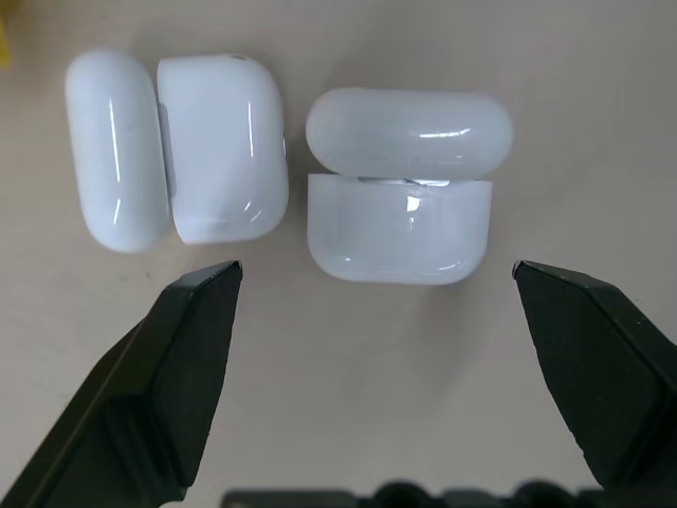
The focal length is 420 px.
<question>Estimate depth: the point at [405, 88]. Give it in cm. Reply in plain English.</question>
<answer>The camera sees the point at [405, 88] at a depth of 11.2 centimetres.</answer>
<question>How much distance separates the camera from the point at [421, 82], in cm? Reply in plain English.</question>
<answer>The estimated depth of the point at [421, 82] from the camera is 11.2 centimetres.</answer>
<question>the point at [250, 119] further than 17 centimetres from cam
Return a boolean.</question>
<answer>false</answer>
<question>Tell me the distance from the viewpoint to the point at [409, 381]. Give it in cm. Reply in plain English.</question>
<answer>The point at [409, 381] appears at a camera distance of 11.9 centimetres.</answer>
